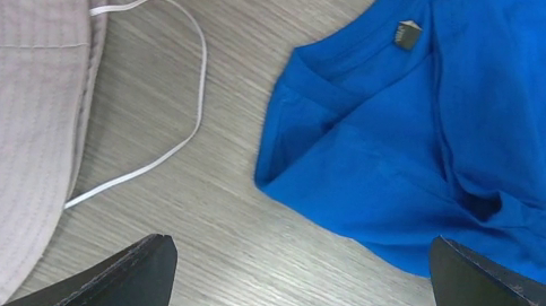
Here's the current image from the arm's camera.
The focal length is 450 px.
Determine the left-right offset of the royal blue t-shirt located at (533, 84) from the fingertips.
163 mm right.
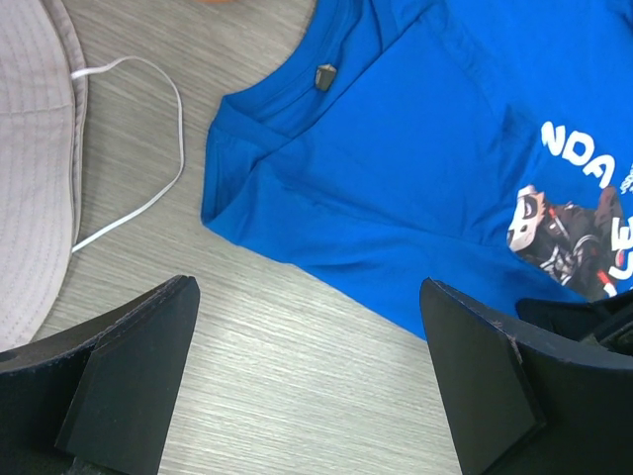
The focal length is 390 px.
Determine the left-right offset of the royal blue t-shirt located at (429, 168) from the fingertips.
95 mm right.
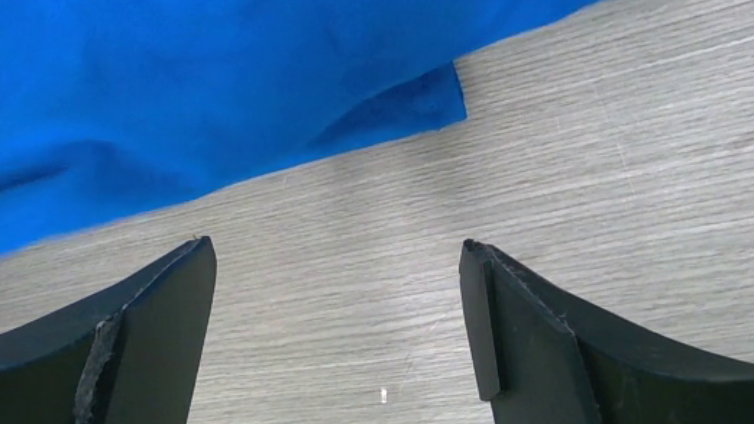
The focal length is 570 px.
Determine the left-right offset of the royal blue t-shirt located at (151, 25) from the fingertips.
75 mm left.
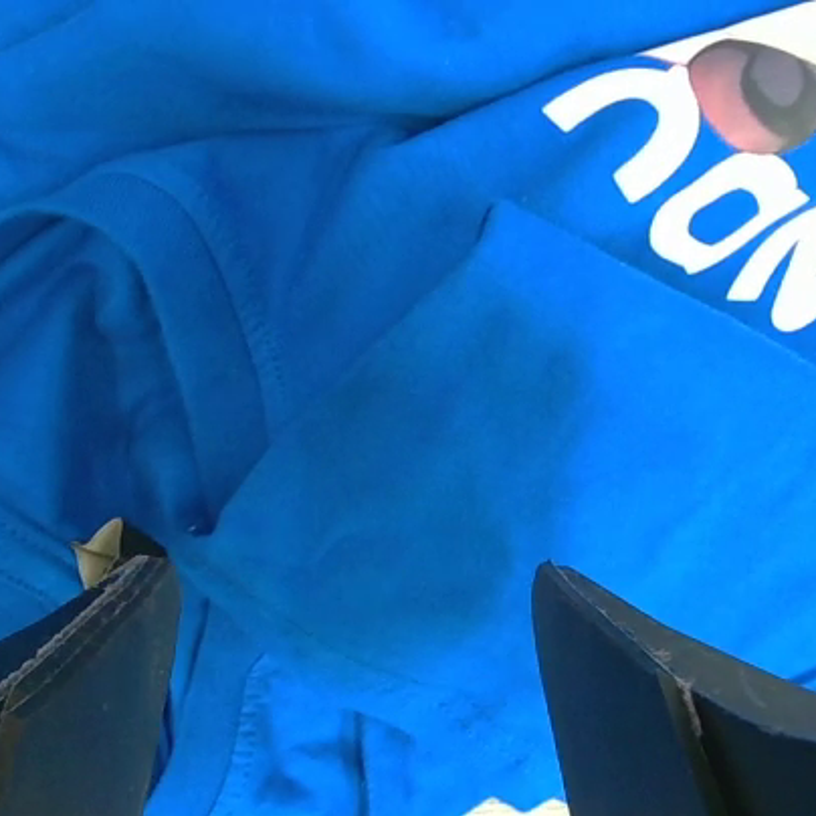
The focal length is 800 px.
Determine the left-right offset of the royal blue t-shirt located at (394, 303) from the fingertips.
8 mm right.
